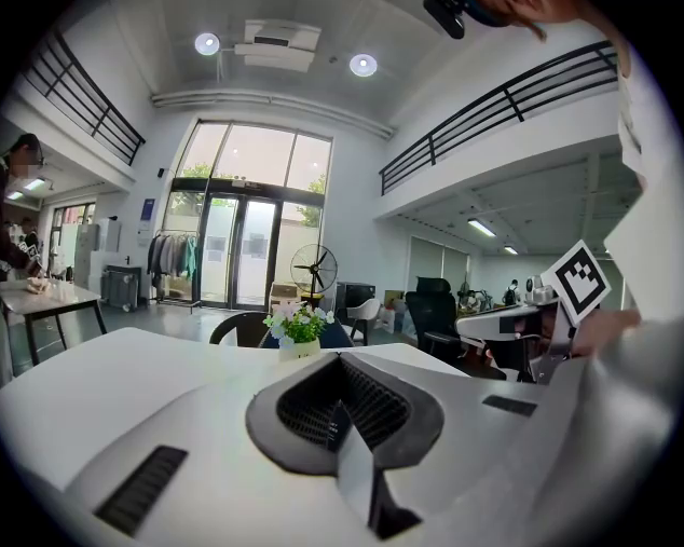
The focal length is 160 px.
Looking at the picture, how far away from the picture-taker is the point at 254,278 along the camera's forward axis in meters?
3.129

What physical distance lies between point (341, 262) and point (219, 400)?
10.466 feet

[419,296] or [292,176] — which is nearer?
[419,296]

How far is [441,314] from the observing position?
119.2 centimetres

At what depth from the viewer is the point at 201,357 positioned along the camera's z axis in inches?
13.59

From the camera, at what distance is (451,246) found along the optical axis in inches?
177.42

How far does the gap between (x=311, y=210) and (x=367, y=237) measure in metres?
1.409

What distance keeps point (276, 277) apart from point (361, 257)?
188.3 centimetres

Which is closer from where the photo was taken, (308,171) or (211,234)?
(211,234)

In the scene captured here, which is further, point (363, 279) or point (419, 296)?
point (363, 279)

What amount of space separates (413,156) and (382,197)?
1.099 m

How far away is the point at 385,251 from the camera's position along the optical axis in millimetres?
3714

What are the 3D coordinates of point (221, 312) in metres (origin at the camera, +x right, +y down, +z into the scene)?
(-2.417, 0.789, 2.778)

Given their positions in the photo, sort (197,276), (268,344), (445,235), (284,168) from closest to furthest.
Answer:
(268,344) < (197,276) < (284,168) < (445,235)

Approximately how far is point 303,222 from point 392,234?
209.6 centimetres

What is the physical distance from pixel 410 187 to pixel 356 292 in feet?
7.033

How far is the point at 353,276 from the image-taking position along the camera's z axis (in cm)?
344.2

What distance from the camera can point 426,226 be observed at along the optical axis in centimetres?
416.1

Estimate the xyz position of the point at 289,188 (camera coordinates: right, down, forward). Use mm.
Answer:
(-1147, -1884, 3239)

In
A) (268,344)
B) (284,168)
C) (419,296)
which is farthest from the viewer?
(284,168)

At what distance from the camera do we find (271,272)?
3217mm

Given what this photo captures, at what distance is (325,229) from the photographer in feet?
10.757

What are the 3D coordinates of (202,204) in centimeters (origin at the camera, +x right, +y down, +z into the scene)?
(-286.7, -142.6, 256.1)
